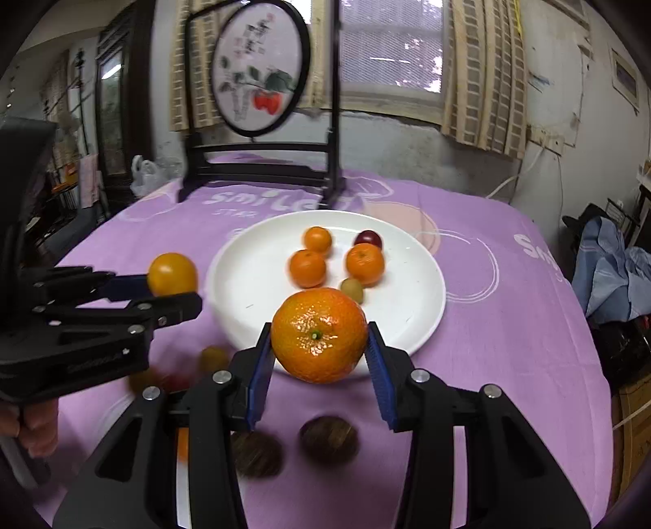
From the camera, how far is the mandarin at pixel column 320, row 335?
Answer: About 97mm.
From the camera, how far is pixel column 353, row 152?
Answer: About 997mm.
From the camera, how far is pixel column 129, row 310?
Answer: About 91mm.
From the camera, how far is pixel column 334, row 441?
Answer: About 140mm.
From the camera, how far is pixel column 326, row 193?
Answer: About 415mm.
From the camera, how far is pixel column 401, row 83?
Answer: About 776mm.
